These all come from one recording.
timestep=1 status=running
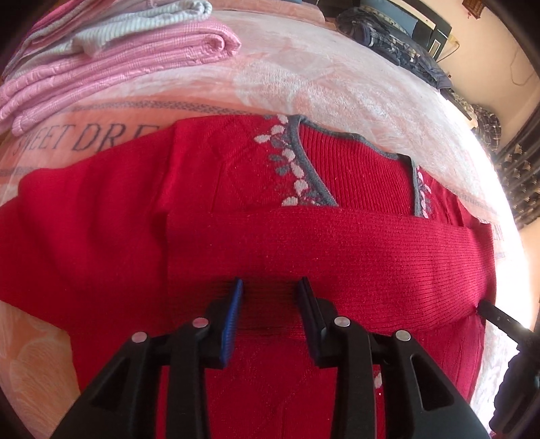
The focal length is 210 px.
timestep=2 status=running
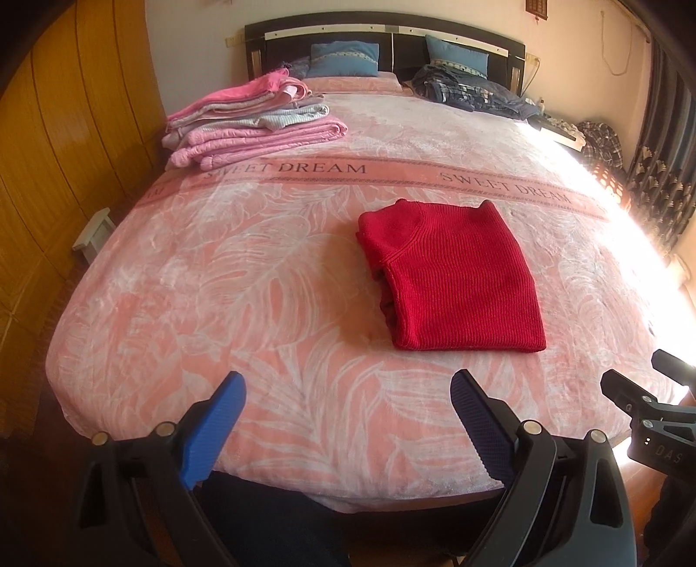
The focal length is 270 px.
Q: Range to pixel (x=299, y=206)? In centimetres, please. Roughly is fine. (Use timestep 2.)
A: Roughly 47 centimetres.
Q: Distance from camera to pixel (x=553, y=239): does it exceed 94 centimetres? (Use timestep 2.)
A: No.
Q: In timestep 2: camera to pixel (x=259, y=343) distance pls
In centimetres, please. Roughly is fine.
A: Roughly 31 centimetres.
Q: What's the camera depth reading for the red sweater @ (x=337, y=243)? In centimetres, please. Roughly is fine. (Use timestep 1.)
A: Roughly 13 centimetres.
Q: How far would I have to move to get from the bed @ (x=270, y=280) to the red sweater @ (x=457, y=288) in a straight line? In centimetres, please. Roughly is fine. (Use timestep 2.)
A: Roughly 25 centimetres.
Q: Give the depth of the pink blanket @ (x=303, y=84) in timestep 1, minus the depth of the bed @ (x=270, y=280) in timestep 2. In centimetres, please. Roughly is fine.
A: -13 centimetres.
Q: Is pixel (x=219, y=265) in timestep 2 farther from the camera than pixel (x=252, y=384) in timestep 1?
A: Yes.
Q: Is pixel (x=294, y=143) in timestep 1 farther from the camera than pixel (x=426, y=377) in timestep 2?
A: No.
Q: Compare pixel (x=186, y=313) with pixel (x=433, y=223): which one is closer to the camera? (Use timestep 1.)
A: Pixel (x=186, y=313).
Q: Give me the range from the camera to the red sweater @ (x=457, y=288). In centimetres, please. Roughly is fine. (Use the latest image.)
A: Roughly 31 centimetres.
